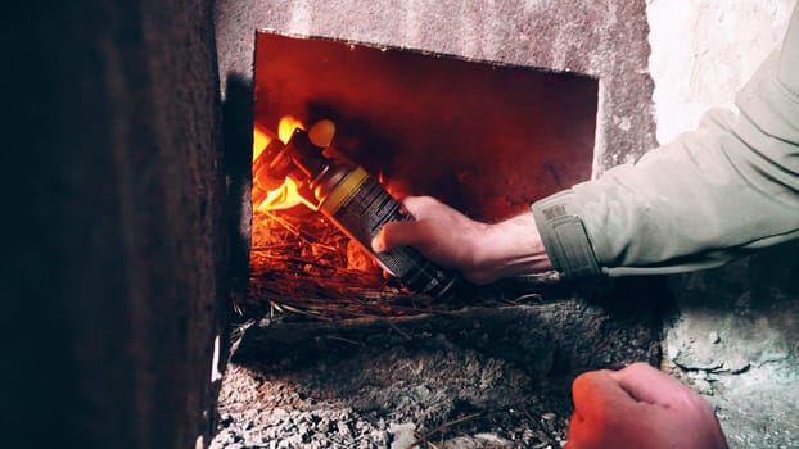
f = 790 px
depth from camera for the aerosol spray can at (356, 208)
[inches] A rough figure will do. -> It's roughly 30 inches from the lens.
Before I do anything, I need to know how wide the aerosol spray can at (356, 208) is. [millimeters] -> It's about 60 millimeters across.
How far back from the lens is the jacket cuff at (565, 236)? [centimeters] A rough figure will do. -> Close to 74 centimeters.
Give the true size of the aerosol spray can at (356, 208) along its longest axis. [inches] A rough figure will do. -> About 9 inches, I think.
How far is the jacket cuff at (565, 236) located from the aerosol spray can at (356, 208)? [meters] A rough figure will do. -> Roughly 0.20 meters.
